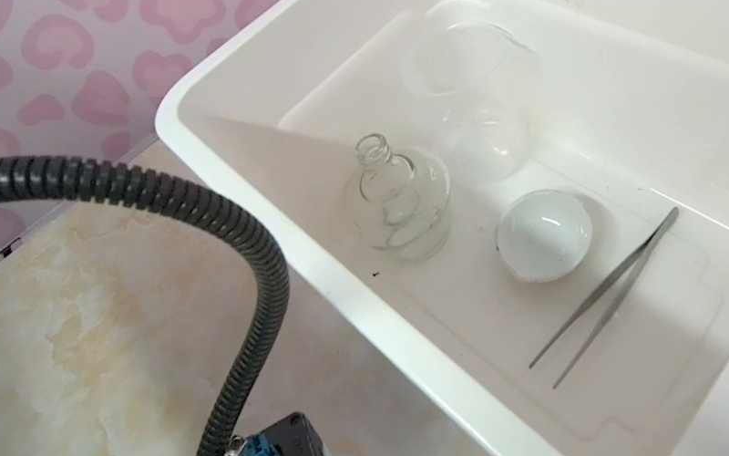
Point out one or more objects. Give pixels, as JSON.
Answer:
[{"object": "small clear flask", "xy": [400, 201]}]

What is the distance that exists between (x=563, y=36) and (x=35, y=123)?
549mm

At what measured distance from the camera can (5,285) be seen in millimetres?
616

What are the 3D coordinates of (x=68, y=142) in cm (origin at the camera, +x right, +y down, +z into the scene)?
(-30.2, -8.9, 71.1)

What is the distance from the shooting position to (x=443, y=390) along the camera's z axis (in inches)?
8.01

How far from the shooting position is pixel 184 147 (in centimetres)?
33.0

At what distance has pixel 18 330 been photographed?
22.60 inches

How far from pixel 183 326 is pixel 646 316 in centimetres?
33.7

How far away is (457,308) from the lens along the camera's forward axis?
0.412 m

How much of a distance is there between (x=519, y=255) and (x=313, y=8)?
0.648 feet

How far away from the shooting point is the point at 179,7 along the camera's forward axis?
0.695m

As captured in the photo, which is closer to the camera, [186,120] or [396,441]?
[186,120]

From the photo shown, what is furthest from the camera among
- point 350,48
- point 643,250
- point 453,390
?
point 350,48

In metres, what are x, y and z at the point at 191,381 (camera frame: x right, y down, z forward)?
(-0.114, 0.097, 0.475)

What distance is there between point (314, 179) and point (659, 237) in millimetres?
231

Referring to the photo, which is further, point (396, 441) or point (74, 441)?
point (74, 441)

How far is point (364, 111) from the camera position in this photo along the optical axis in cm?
42.8

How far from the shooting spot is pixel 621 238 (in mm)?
389
